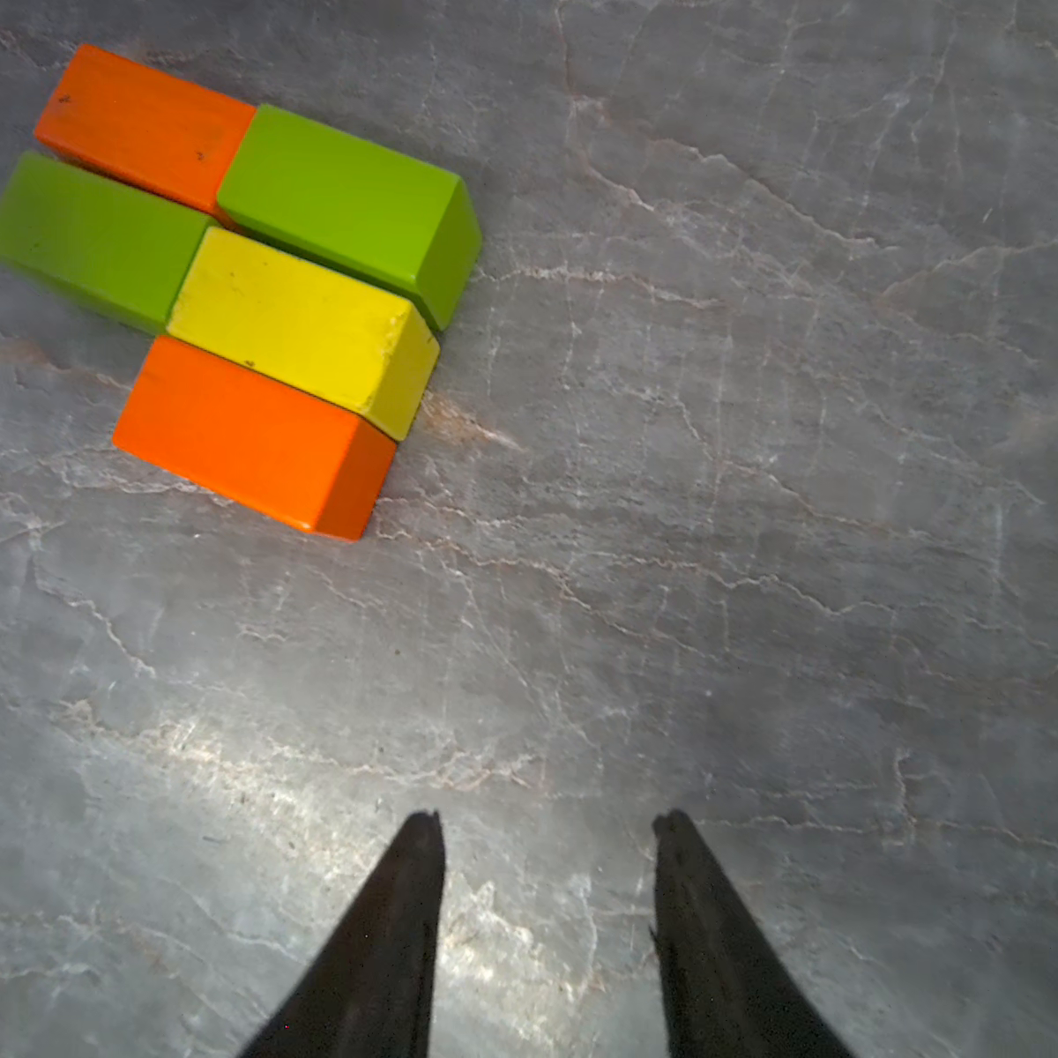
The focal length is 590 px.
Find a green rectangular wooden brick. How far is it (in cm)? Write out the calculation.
Pixel: (86, 233)
Edges: (69, 295), (117, 182)
Size in pixels = √((117 - 69)² + (295 - 182)²) = 123 px
Real size ≈ 3.2 cm
Depth = focal length × real size / size in pixels = 590 × 3.2 / 123 = 15.3 cm
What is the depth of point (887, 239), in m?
0.173
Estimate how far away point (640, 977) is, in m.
0.152
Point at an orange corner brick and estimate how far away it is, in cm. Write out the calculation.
Pixel: (263, 443)
Edges: (231, 498), (280, 384)
Size in pixels = √((280 - 231)² + (498 - 384)²) = 124 px
Real size ≈ 2.9 cm
Depth = focal length × real size / size in pixels = 590 × 2.9 / 124 = 13.8 cm
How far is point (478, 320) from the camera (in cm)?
18.0
